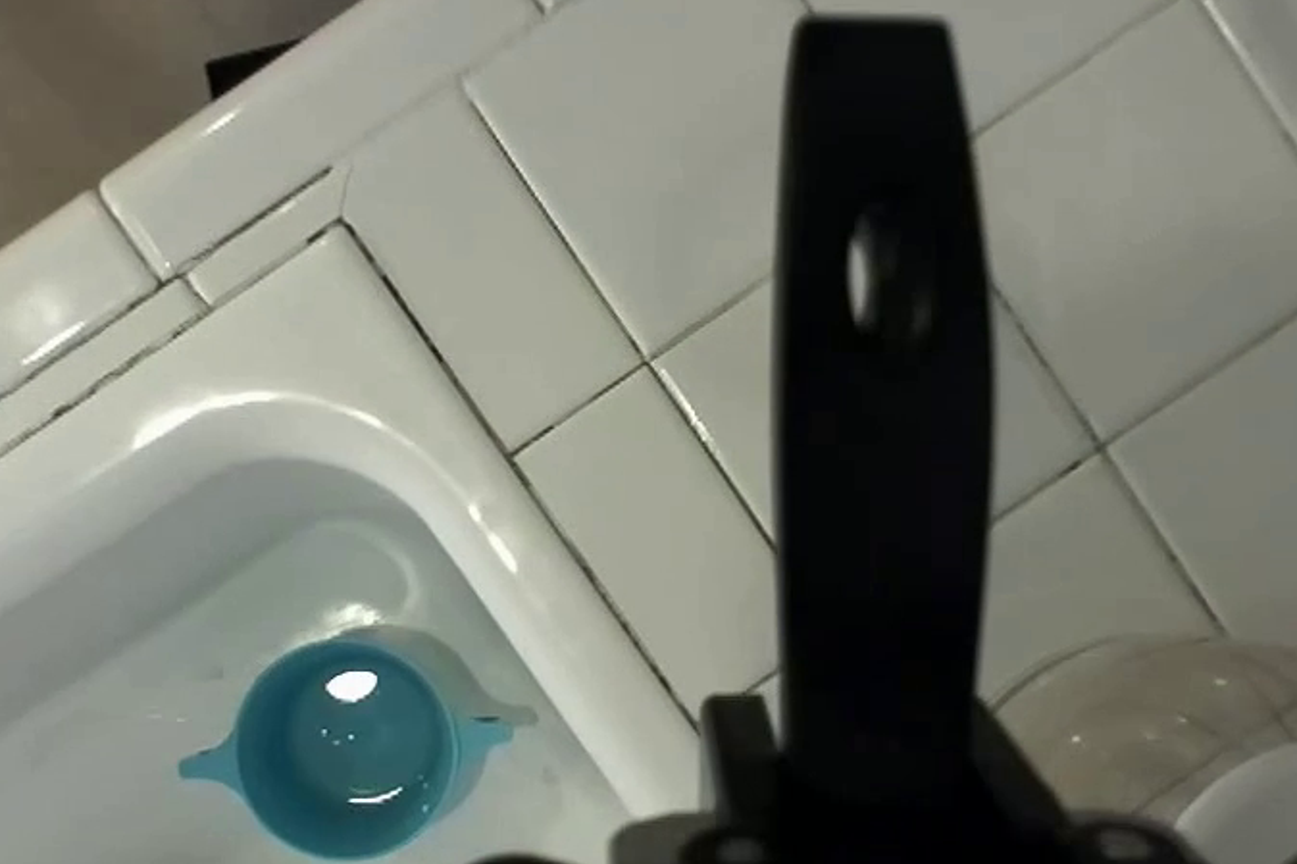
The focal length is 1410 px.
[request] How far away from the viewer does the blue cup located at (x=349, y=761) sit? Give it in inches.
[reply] About 25.3 in from the camera.
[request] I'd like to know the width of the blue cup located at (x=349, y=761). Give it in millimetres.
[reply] Somewhere near 100 mm.
